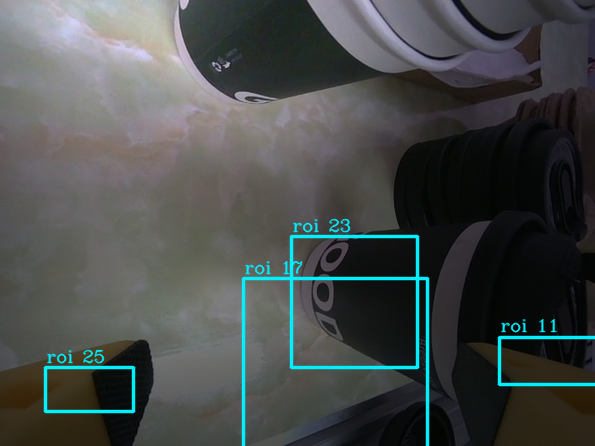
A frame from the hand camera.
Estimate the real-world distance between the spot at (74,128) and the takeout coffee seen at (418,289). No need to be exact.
about 15 cm
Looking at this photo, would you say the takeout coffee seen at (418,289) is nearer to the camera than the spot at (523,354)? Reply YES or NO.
NO
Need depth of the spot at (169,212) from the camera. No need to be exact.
about 17 cm
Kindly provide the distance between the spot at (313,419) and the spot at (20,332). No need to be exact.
about 17 cm
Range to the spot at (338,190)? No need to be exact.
about 24 cm
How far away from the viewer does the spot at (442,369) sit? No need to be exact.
about 13 cm
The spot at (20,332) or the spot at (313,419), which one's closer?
the spot at (20,332)
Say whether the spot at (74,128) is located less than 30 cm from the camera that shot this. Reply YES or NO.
YES
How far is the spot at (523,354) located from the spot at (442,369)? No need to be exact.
about 6 cm
